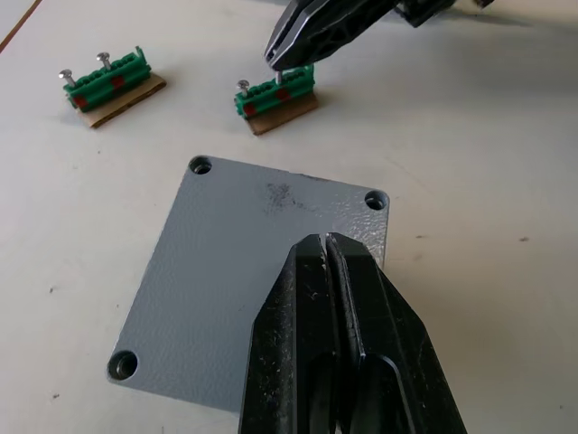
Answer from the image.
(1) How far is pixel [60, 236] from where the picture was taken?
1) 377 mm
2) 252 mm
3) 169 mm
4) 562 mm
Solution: 3) 169 mm
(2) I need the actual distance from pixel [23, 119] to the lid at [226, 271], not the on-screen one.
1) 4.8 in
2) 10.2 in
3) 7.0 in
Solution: 3) 7.0 in
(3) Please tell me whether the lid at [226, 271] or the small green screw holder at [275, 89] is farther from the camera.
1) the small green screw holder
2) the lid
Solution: 1) the small green screw holder
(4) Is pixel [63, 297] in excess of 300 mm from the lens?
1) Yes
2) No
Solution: 2) No
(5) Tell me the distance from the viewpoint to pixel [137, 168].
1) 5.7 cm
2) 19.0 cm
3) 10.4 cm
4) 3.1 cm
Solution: 2) 19.0 cm
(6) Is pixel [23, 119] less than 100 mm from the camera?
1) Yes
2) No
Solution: 2) No
